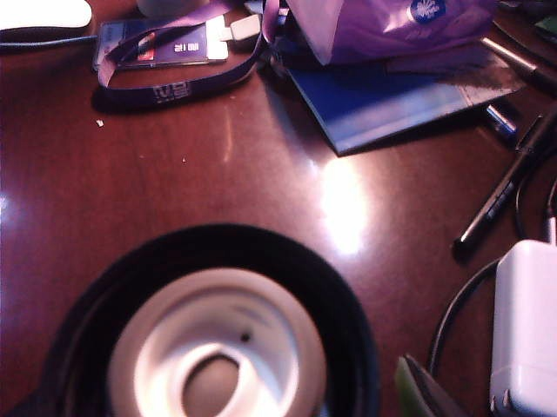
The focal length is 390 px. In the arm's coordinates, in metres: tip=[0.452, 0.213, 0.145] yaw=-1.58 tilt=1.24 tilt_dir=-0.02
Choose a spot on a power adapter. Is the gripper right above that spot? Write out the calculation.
Power adapter: at (523, 386)
Spot straight below the gripper: below the picture
Error right in the picture ≈ 0.102 m
Error up in the picture ≈ 0.013 m
Picture right, in the arm's axes = (cos(yaw), sin(yaw)) = (cos(-1.58), sin(-1.58)) = (-0.009, -1.000)
Picture up, in the arm's axes = (-sin(yaw), cos(yaw)) = (1.000, -0.009)
Move = error right × picture right + error up × picture up = 0.102 × (-0.009, -1.000) + 0.013 × (1.000, -0.009) = (0.012, -0.102) m
New position = tip + move = (0.452, 0.213) + (0.012, -0.102) = (0.464, 0.111) m
Distance to move = √(0.012² + (-0.102)²) = 0.103 m
Lined up (within 0.02 m)? 0.103 ≥ 0.02, so no
